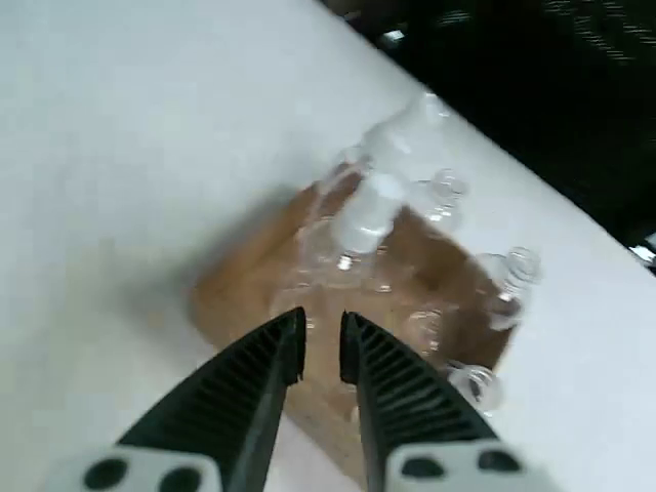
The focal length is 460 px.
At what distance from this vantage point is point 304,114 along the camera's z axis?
42.1 centimetres

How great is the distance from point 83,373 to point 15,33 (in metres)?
0.278

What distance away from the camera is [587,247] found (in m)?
0.453

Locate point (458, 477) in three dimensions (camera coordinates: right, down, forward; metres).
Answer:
(0.019, 0.037, 0.074)

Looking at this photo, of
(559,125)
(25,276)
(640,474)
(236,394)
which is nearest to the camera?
(236,394)

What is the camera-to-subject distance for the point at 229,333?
0.268 m

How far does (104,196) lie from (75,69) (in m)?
0.122

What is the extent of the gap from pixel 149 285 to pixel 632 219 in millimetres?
636

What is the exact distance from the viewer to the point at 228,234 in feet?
1.083

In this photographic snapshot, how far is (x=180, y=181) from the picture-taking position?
340mm

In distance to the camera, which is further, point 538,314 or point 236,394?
point 538,314

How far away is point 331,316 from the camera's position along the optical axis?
1.067 feet

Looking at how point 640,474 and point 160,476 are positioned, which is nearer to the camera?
point 160,476

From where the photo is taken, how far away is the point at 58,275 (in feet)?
0.914

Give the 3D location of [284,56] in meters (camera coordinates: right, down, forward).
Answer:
(-0.054, -0.185, 0.452)

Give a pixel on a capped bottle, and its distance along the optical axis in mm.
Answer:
(363,211), 206 mm

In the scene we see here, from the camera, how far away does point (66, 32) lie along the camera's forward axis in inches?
14.70

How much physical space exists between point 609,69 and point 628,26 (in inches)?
2.26
